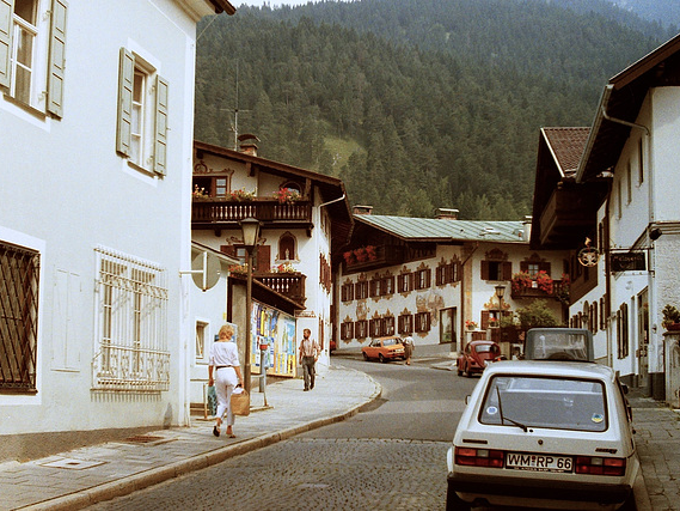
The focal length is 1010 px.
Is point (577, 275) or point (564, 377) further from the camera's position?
point (577, 275)

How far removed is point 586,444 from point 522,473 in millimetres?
564

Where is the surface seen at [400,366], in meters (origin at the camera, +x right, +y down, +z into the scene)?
(2.94, 5.36, 48.76)

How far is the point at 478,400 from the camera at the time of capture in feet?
29.2

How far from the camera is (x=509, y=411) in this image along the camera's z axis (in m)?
8.73

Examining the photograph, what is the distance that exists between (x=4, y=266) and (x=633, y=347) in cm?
1966

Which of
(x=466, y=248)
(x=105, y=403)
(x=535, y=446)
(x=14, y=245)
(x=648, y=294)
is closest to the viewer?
(x=535, y=446)

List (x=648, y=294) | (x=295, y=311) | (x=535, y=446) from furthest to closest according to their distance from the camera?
(x=295, y=311) → (x=648, y=294) → (x=535, y=446)

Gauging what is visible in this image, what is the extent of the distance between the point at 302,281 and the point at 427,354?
69.9 ft

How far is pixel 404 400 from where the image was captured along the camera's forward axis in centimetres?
2638

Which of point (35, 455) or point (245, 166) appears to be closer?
point (35, 455)

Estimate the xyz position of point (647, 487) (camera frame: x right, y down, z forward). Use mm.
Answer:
(3236, 2443, 10646)

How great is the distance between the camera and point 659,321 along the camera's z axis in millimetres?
22872

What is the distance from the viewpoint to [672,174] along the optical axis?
2270 cm

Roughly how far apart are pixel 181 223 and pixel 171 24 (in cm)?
333

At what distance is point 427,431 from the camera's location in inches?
687

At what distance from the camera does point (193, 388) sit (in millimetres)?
20932

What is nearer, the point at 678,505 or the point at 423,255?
the point at 678,505

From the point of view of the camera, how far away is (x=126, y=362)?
14.7 metres

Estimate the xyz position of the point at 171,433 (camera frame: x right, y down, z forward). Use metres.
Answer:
(-2.59, 2.74, 15.53)

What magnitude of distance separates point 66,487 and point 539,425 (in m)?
4.66

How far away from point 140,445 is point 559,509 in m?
7.14

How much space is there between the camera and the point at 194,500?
383 inches
